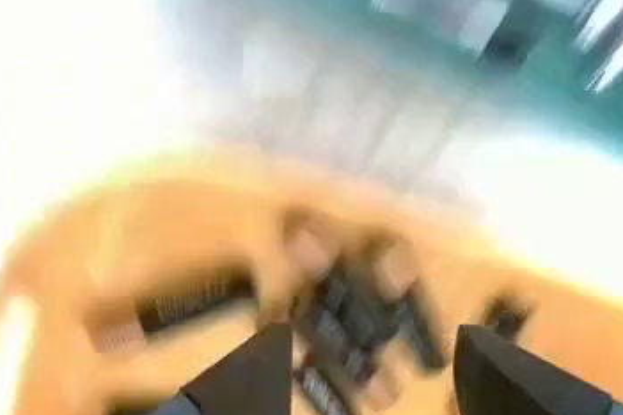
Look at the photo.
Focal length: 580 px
axial distance tip to the yellow tray @ [52, 369] (cm) = 3.6
the yellow tray @ [52, 369] side-to-side offset relative to the gripper (cm; positive means right) = -7.8
the yellow tray @ [52, 369] vertical alignment error from the tool axis, hand camera (cm; positive means up) = -2.6
